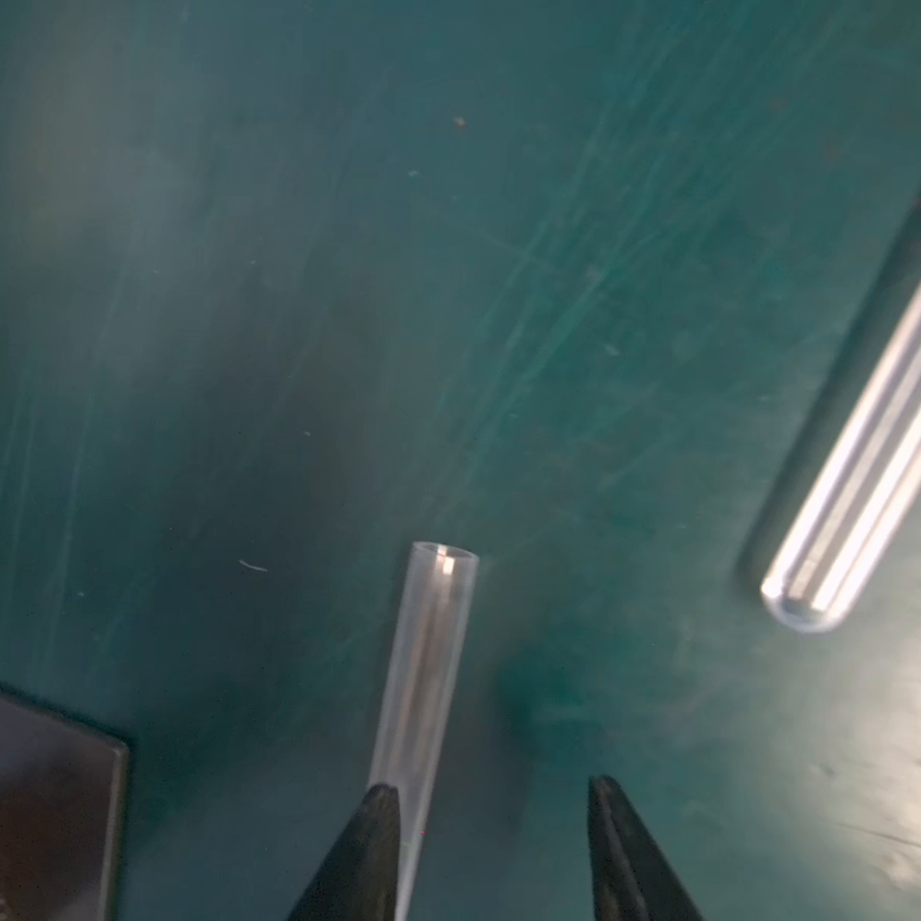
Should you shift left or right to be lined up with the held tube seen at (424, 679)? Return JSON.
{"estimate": "left"}
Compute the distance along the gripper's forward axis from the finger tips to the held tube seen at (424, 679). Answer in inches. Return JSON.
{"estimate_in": 1.3}
